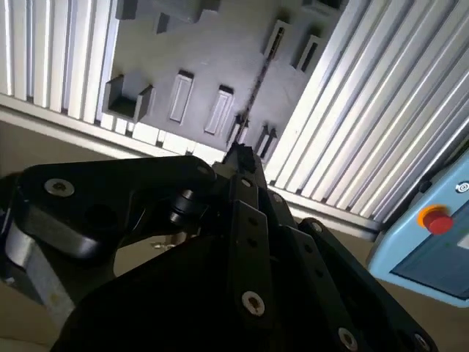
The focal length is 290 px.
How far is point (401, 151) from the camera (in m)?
0.368
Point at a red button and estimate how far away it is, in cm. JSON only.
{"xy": [437, 221], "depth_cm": 34.7}
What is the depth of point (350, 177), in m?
0.388
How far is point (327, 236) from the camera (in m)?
0.111
